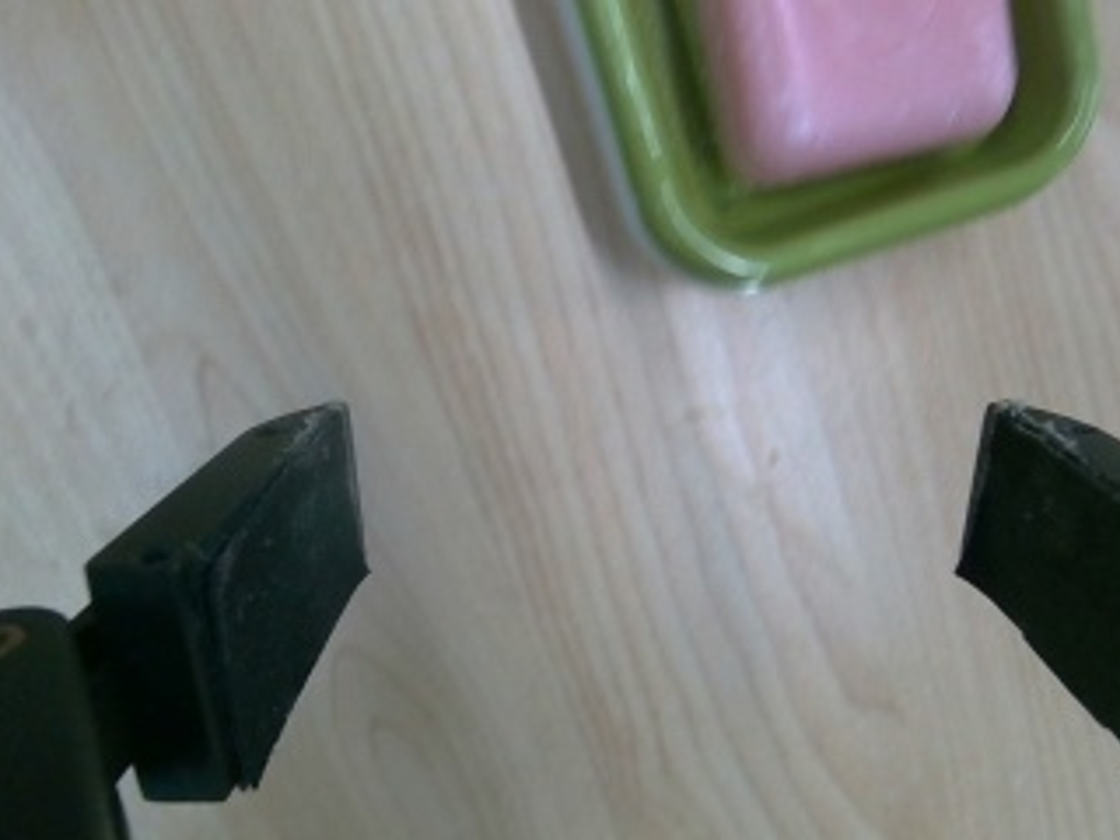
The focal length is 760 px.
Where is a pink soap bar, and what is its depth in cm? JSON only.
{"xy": [855, 82], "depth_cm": 13.4}
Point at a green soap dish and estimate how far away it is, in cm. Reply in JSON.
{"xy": [750, 236], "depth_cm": 14.2}
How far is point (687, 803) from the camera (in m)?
0.200
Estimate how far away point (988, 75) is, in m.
0.138
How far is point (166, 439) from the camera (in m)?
0.171
